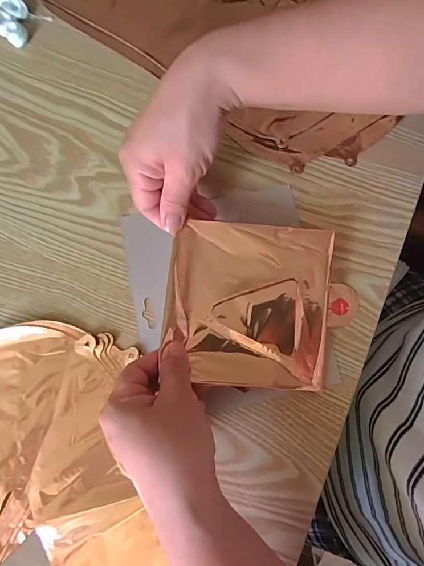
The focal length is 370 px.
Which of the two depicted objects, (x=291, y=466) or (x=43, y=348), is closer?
(x=291, y=466)

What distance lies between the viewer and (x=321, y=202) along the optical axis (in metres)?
0.353

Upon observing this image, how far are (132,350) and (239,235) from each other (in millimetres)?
136

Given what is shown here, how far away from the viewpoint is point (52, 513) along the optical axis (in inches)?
11.72

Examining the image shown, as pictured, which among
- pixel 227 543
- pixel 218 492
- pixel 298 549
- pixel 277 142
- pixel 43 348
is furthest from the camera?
pixel 277 142

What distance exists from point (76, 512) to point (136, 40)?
45.2cm

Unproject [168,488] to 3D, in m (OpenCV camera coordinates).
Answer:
(-0.024, 0.122, 0.209)

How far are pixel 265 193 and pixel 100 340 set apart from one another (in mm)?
204

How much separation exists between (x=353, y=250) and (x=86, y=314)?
250mm

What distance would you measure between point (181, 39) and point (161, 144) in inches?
8.87

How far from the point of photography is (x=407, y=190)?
0.346 metres

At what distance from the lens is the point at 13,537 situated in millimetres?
300

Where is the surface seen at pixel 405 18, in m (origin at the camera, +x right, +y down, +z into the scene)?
(0.121, -0.159, 0.230)

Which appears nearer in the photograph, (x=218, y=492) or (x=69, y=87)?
(x=218, y=492)

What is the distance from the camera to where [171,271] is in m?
0.320

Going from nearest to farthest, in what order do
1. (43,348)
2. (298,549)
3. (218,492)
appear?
1. (218,492)
2. (298,549)
3. (43,348)

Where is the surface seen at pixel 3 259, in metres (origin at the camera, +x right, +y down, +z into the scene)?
(-0.186, -0.016, 0.372)

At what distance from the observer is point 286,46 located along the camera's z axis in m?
0.245

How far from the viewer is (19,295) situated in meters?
0.360

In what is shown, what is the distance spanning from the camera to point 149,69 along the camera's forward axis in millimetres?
416

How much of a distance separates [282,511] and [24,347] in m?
0.258

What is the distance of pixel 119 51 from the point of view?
1.399ft

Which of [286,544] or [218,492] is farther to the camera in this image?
[286,544]
